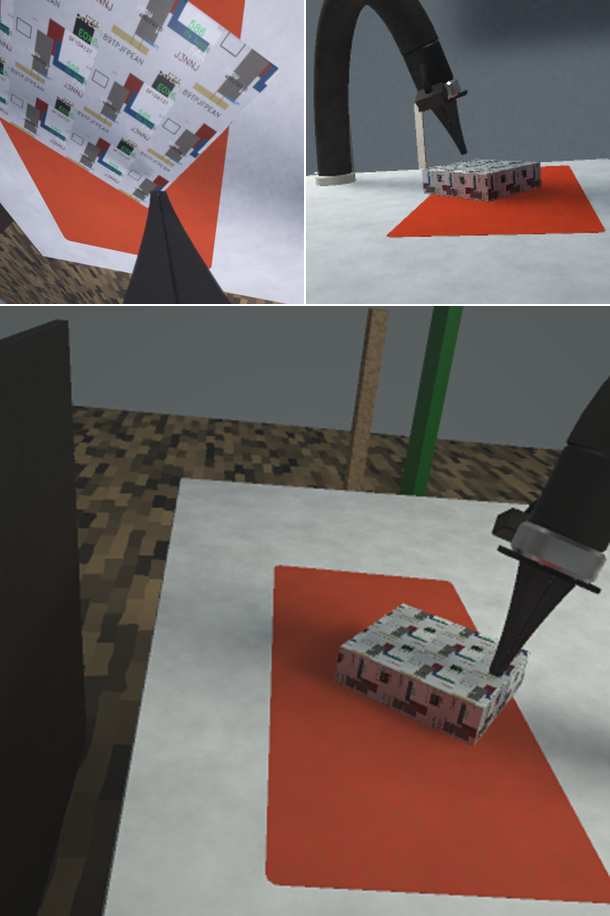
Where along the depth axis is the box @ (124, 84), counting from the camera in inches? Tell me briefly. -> Maybe 4.7 inches.
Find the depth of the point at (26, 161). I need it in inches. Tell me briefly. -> Somewhere near 10.2 inches.
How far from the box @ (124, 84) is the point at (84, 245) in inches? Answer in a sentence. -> My estimate is 13.3 inches.
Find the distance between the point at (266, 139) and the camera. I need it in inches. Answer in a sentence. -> It's about 6.4 inches away.
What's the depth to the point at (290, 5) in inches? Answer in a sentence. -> The depth is 4.6 inches.
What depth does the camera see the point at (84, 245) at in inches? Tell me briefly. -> Roughly 13.7 inches.
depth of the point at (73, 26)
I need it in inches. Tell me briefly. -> Looks like 4.3 inches.
